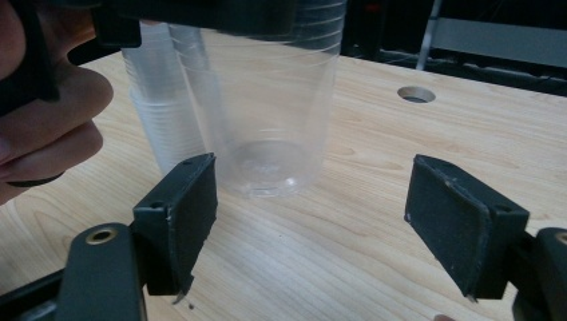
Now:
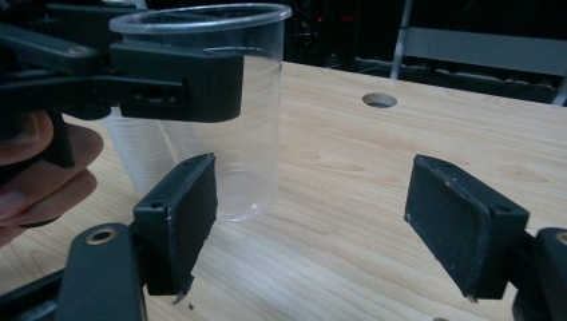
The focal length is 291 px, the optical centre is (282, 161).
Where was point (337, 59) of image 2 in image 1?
[360, 50]
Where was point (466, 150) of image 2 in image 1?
[514, 152]
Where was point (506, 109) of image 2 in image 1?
[559, 108]
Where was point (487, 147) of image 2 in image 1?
[539, 150]
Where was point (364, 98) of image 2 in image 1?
[399, 91]
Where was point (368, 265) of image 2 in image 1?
[412, 273]
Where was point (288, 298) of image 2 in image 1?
[326, 304]
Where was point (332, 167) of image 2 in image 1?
[368, 165]
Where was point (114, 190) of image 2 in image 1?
[142, 178]
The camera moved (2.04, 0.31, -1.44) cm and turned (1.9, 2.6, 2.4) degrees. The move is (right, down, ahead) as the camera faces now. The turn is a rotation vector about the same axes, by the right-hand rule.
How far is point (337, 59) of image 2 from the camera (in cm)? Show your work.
In image 1: (360, 50)
Lens distortion: small
Without the rotation = (360, 50) rotated by (-1.9, -2.6, -2.4) degrees = (341, 59)
Shift in x = 341 − 337 = 4 px, too small to triangulate
Depth by eye ≈ 208.0 cm
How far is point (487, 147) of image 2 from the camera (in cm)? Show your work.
In image 1: (539, 150)
Lens distortion: small
Without the rotation = (539, 150) rotated by (-1.9, -2.6, -2.4) degrees = (516, 150)
Shift in x = 516 − 487 = 29 px
Pixels from centre = 516 − 282 = 234 px
Depth = (focal length × move right − pixels from centre × move ahead) ÷ shift = (291 × 2.04 − 234 × (-1.44)) ÷ 29 = (593.64 − (-336.96)) ÷ 29 = 930.6 ÷ 29 = 32.1 cm
